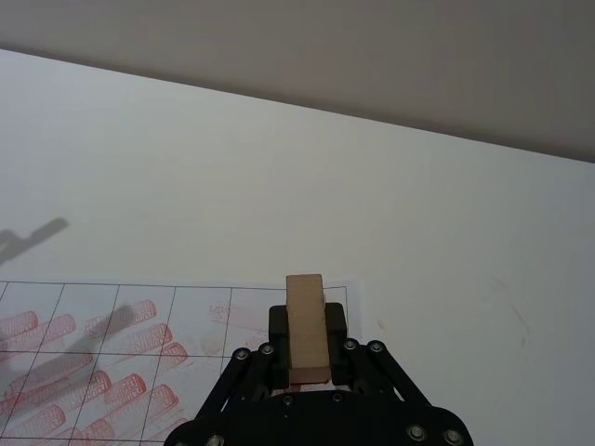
dist the surface at column 522, row 206 to the surface at column 414, row 277 ... 9 cm
the surface at column 483, row 111 range from camera ... 26 cm
distance camera to the surface at column 414, row 277 ... 20 cm
the surface at column 522, row 206 distance from viewpoint ... 23 cm
